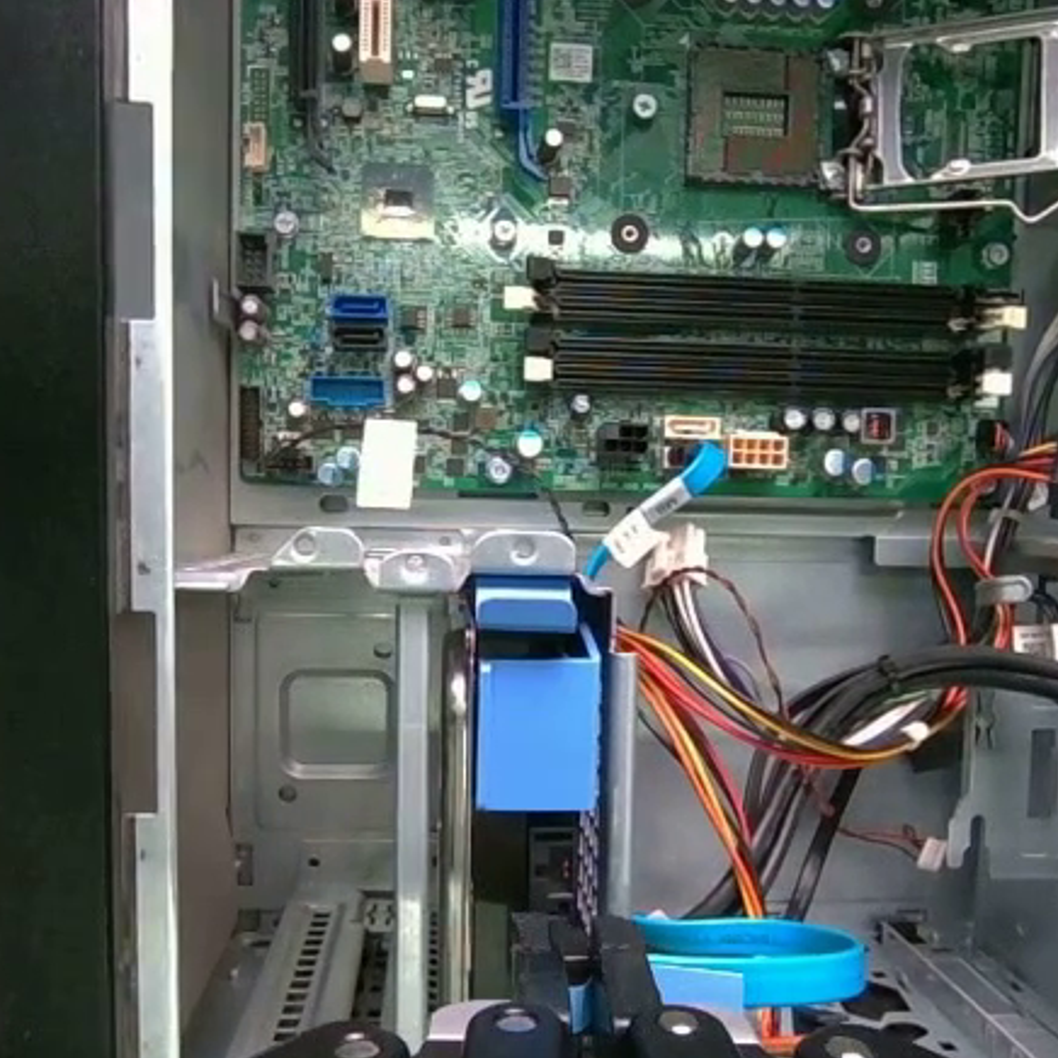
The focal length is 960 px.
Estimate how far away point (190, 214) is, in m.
0.249
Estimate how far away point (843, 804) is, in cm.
32.9
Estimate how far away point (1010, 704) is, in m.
0.276
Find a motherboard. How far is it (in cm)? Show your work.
Position in the image: (544, 224)
Opposite edges: (236, 247), (1013, 247)
Size in the image = 1013 - 236 = 777 px
Physical size ~ 24.6 cm
Depth = focal length * physical size / size in the image = 960 * 24.6 / 777 = 30.4 cm
